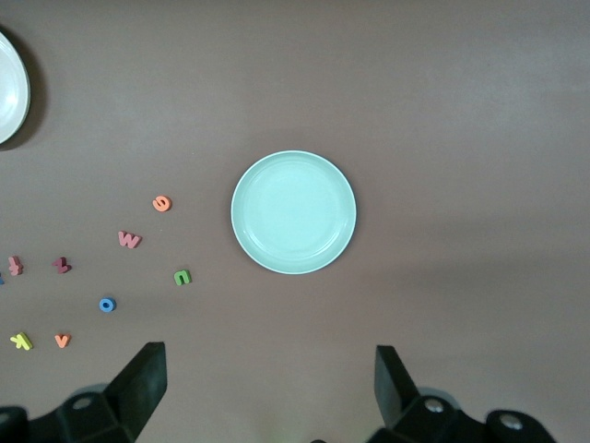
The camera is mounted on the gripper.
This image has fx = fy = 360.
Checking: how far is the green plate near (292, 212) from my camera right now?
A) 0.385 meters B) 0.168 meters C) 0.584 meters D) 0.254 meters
C
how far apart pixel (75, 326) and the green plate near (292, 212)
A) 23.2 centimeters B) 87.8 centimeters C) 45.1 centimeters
C
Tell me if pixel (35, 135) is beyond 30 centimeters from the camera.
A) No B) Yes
B
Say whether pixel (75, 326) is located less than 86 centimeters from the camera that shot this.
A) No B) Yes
B
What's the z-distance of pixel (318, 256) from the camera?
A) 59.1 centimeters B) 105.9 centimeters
A
